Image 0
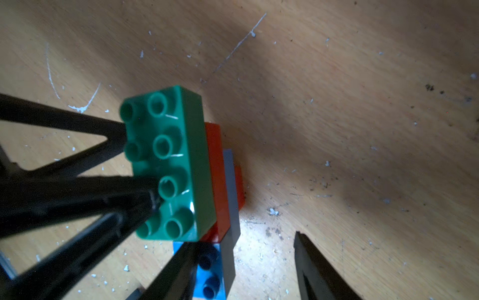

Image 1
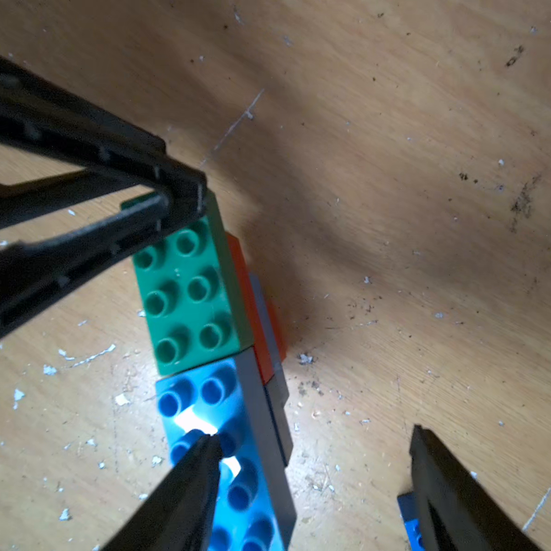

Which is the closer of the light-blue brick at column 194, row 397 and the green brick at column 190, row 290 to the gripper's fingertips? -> the light-blue brick
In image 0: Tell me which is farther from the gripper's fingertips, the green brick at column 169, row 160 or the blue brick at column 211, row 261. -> the green brick
